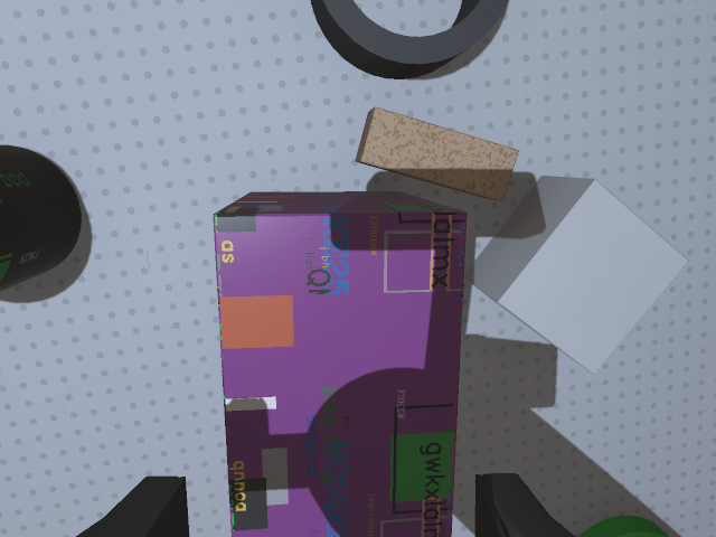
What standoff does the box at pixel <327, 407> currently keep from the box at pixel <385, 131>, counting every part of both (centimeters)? 1.0
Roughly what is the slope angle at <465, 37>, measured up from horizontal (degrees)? 0
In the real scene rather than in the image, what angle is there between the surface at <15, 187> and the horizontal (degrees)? 90
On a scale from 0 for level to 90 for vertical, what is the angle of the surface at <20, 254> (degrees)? 90
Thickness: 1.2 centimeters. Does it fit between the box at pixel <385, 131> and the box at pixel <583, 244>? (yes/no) Yes
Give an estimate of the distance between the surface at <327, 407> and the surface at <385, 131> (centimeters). 15.0
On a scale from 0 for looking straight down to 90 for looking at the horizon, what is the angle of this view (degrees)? 14
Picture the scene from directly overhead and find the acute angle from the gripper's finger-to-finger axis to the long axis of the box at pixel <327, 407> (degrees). 89
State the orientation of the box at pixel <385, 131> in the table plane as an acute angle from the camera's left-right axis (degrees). 15
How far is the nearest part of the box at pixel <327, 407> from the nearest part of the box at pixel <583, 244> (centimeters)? 4.2
